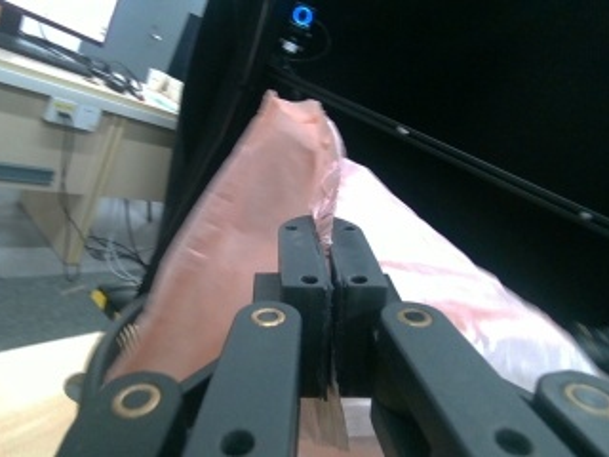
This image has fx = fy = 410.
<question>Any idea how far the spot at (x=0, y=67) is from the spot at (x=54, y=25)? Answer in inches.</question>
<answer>~18.9 inches</answer>
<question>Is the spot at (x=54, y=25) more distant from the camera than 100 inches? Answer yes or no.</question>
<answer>no</answer>
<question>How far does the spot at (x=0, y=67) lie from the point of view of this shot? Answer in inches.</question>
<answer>The camera is 44.3 inches from the spot at (x=0, y=67).</answer>
